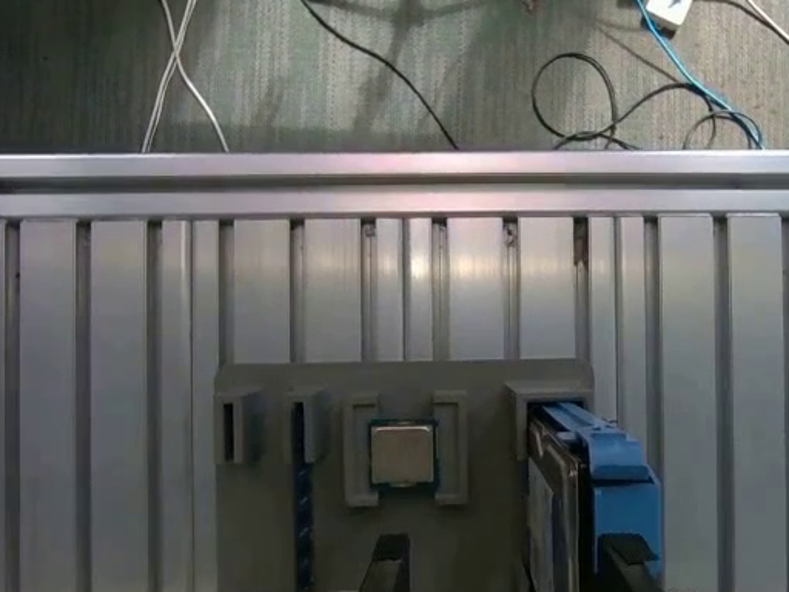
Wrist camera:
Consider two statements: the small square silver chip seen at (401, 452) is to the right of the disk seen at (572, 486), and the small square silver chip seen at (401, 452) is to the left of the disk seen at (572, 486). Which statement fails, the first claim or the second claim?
The first claim.

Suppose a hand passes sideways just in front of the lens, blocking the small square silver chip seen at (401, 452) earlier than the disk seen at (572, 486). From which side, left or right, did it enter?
Left.

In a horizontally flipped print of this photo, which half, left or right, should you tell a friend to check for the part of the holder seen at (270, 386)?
Right.

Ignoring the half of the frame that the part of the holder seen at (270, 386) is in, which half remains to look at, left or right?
Right.

